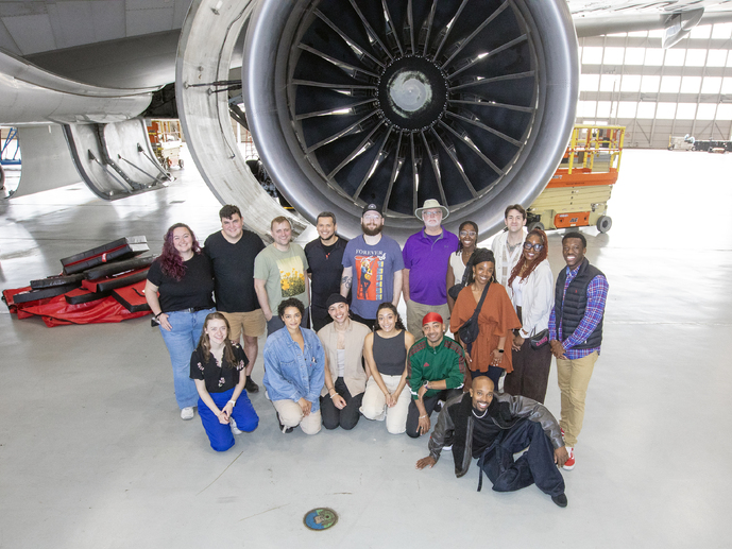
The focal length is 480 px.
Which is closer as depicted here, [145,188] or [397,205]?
[397,205]

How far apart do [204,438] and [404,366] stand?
4.21ft

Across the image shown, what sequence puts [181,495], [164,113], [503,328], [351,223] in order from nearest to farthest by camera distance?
[181,495] → [503,328] → [351,223] → [164,113]

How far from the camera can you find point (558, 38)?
9.53ft

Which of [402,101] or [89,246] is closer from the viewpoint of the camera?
[402,101]

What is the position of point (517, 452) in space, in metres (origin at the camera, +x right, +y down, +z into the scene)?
(0.83, 0.98, 2.60)

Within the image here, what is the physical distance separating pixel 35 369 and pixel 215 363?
1876 mm

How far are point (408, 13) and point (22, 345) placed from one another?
408 centimetres

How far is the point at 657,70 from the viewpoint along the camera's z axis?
1468 inches

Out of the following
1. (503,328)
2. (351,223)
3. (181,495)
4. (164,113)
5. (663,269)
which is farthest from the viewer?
(164,113)

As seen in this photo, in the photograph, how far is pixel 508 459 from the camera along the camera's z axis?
2466 mm

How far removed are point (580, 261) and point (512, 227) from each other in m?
0.73

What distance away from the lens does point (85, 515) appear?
2.24 metres

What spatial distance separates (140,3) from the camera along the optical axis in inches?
154

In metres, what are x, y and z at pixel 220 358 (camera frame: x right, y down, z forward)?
(-0.85, 0.49, 2.80)

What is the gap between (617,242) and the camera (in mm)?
7545

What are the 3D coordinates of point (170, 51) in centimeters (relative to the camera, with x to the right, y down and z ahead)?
(-195, -223, 476)

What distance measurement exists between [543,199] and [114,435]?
667 cm

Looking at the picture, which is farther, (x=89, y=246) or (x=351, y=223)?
(x=89, y=246)

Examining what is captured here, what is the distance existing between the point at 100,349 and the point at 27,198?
1042cm

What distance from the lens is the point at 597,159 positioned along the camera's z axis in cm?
935

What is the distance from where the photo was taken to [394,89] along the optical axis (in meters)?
3.65

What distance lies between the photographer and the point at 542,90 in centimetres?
323
